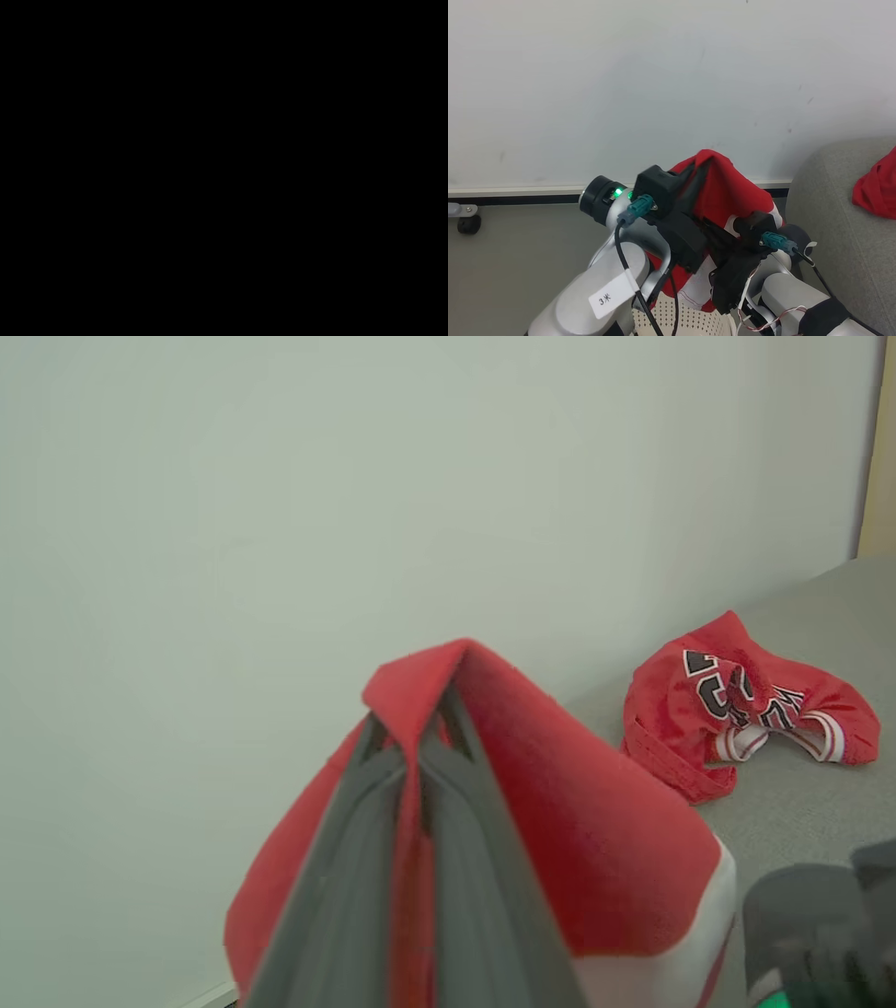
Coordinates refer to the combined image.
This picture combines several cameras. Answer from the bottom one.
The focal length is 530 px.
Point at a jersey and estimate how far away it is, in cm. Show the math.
Position in the image: (742, 715)
Opposite edges: (623, 729), (839, 679)
Size in pixels = sqrt((839 - 623)**2 + (729 - 679)**2) = 222 px
Physical size ~ 22.7 cm
Distance from the camera = focal length * physical size / size in pixels = 530 * 22.7 / 222 = 54.2 cm
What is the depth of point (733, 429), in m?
0.95
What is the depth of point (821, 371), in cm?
105.6
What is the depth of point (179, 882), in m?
0.61
